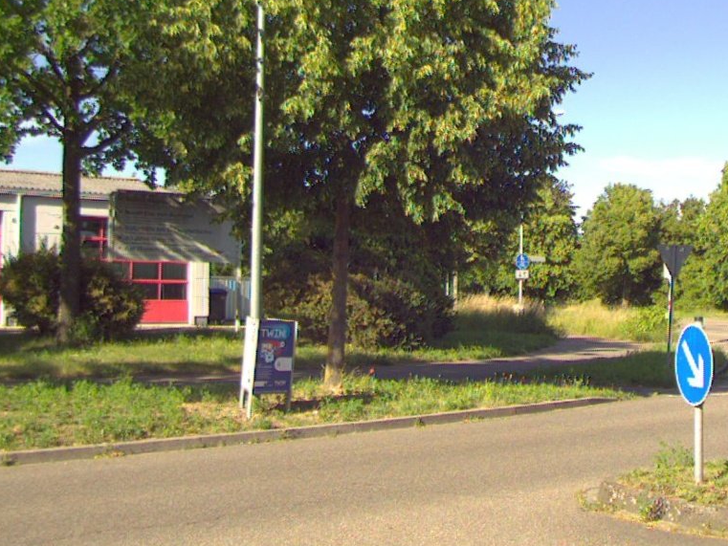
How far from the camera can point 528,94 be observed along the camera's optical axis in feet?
39.7

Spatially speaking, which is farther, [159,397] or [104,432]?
[159,397]

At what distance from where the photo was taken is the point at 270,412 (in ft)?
38.4

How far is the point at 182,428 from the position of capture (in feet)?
34.4

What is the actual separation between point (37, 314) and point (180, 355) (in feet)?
12.6

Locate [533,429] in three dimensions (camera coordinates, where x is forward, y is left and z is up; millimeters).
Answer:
(10880, -1983, -1762)

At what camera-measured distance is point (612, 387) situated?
15.9 metres

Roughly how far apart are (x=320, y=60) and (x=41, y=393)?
16.9ft

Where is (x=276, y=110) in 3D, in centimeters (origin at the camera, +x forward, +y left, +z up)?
(1255, 113, 206)

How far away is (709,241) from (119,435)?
6585cm

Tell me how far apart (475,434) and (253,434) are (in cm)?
252

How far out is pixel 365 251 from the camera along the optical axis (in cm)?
2357

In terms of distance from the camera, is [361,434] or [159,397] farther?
[159,397]

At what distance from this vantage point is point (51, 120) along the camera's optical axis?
19603 millimetres

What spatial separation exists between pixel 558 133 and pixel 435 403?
4.29 meters

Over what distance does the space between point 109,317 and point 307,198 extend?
852cm

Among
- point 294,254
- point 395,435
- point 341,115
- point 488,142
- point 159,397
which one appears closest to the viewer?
point 395,435

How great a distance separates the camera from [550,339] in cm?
2829

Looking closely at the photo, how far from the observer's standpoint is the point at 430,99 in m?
12.1

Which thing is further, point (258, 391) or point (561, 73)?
point (561, 73)

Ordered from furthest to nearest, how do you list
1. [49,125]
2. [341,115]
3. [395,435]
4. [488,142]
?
1. [49,125]
2. [488,142]
3. [341,115]
4. [395,435]

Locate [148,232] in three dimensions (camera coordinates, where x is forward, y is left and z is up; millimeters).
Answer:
(22871, 5087, 923)

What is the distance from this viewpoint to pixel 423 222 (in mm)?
14310
